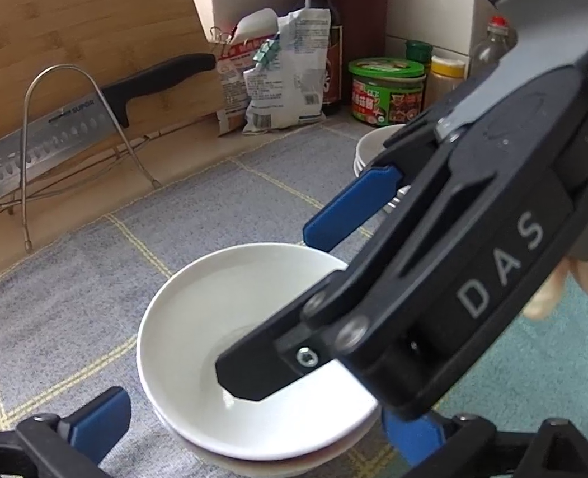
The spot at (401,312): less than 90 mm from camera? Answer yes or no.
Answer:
yes
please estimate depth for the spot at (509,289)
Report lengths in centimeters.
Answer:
6.3
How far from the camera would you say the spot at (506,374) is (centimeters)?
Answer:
22.9
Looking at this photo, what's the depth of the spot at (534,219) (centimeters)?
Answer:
6.2
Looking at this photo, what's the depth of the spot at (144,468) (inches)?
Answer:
7.0
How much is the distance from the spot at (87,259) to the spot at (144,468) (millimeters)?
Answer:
189
